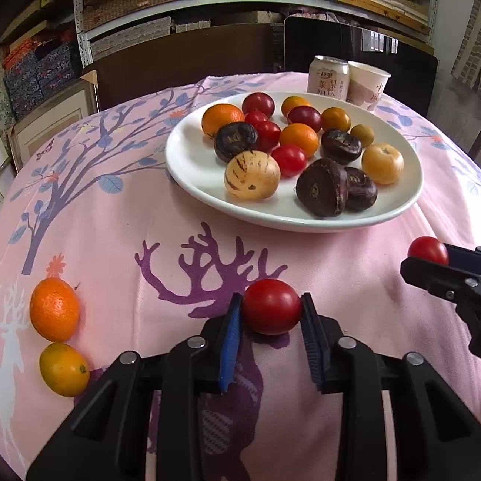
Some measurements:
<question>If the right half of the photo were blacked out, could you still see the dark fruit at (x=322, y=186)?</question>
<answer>no</answer>
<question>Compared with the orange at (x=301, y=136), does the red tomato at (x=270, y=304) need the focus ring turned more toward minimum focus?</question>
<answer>yes</answer>
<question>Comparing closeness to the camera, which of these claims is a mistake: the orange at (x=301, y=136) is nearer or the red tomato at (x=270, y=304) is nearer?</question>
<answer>the orange is nearer</answer>
